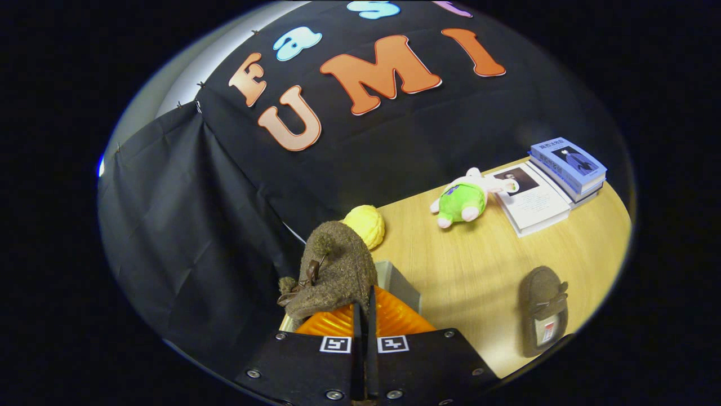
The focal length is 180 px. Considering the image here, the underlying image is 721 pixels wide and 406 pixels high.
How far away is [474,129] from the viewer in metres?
0.510

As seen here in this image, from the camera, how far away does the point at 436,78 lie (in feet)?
1.371

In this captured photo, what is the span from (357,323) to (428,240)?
42.1 cm

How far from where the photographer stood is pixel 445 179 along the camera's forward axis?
66.8 centimetres

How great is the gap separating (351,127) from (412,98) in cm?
25.1

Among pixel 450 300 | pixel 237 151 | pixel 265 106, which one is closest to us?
pixel 450 300

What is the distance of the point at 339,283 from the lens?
123 mm

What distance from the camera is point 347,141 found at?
0.656 m

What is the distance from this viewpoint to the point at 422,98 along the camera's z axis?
1.591 ft

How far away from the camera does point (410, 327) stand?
0.265 ft

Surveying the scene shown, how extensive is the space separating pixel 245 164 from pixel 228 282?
0.690 metres

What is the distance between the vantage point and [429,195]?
624 mm

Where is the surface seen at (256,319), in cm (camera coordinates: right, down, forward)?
(-54.9, 62.9, 64.5)

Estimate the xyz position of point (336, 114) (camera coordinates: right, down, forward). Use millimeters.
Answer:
(-105, -401, 587)

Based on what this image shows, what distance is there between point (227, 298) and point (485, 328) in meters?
0.976

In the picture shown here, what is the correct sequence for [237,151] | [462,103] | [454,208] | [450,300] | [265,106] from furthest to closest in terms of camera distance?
1. [237,151]
2. [265,106]
3. [462,103]
4. [454,208]
5. [450,300]

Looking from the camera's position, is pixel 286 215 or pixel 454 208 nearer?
pixel 454 208

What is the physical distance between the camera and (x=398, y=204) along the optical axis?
67.5 cm

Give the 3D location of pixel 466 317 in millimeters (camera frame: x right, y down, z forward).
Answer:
(193, 235, 255)

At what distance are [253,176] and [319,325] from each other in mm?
991

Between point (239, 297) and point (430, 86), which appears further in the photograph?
point (239, 297)

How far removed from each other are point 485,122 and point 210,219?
4.072 ft

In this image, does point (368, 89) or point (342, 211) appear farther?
point (342, 211)
